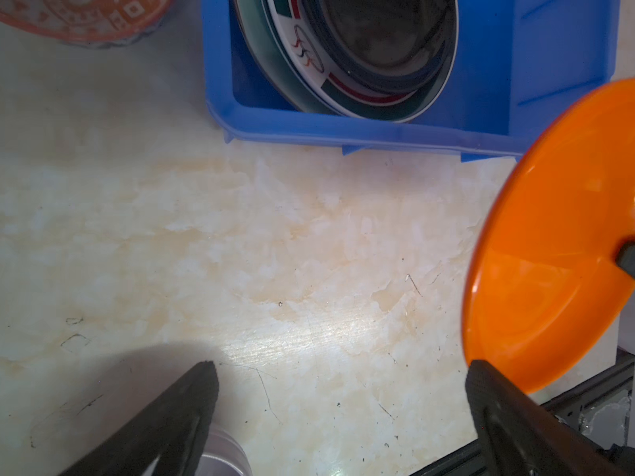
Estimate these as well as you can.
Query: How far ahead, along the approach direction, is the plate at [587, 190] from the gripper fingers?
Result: 0.079 m.
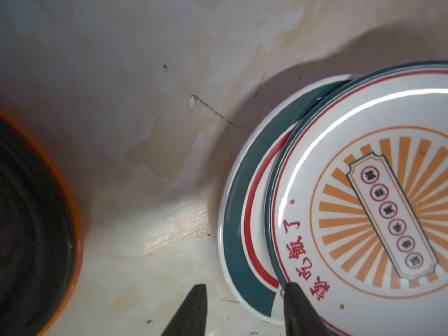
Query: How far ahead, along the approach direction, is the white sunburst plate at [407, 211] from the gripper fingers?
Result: 0.059 m.
